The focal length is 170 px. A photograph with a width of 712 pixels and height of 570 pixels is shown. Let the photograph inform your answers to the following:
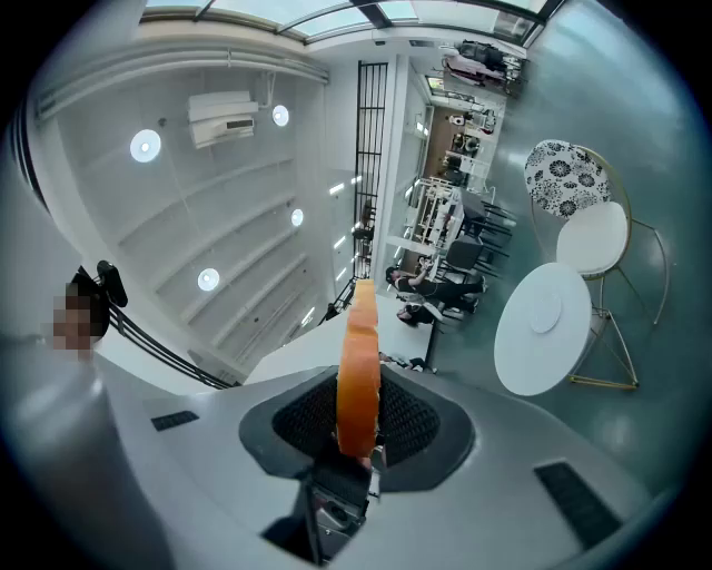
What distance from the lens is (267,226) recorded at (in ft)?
15.06

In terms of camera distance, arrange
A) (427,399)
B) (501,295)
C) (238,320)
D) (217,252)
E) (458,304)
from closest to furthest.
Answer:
(427,399), (501,295), (458,304), (217,252), (238,320)

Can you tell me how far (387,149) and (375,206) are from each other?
1.70 m

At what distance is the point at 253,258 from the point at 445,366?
5.37 metres

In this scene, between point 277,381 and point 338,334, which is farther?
point 338,334

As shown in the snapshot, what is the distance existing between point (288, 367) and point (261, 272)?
3.26m

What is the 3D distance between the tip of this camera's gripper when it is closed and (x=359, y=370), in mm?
27

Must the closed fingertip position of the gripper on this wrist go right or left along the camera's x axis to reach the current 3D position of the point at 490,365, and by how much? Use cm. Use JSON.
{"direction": "right", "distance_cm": 144.7}

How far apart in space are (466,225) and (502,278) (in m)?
0.84

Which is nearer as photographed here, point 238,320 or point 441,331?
point 441,331

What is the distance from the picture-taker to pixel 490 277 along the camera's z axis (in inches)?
80.90

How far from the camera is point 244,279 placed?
4.46 metres

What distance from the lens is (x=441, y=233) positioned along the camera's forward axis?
426.3cm

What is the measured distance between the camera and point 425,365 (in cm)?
300.6

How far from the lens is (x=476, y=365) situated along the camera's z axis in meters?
1.68

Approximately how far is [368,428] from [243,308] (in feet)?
19.25

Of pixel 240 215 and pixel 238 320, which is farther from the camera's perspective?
pixel 238 320

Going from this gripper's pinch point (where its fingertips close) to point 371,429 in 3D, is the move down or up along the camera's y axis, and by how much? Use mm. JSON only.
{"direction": "down", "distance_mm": 26}

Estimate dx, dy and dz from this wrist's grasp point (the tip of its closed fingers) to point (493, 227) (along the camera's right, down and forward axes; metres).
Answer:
(1.813, -0.796, 1.691)

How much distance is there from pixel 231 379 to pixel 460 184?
9687 millimetres

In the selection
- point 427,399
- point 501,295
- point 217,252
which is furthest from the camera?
point 217,252

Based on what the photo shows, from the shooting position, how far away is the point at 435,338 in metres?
3.56

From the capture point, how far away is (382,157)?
3655mm

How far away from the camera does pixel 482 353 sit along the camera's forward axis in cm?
167.5

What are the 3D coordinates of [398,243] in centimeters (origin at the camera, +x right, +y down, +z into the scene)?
(131.3, -126.7, 506.8)

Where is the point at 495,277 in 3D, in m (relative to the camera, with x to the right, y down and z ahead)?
(1.880, -0.082, 1.892)

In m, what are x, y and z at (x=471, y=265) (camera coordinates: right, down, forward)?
(1.454, -0.233, 1.887)
